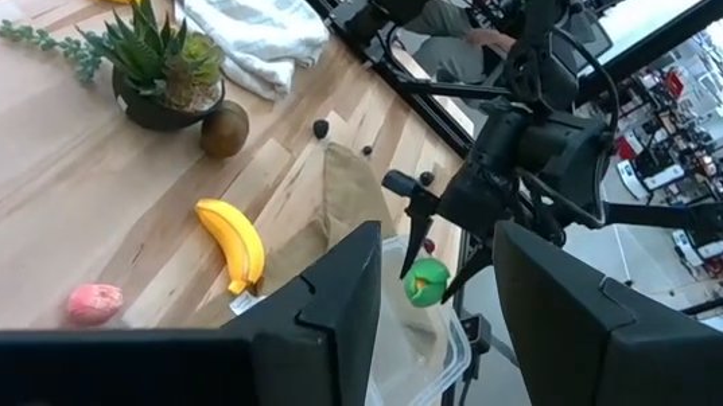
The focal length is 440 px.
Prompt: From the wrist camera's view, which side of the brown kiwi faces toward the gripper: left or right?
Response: Right

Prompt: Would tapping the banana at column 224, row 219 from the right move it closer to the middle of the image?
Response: No

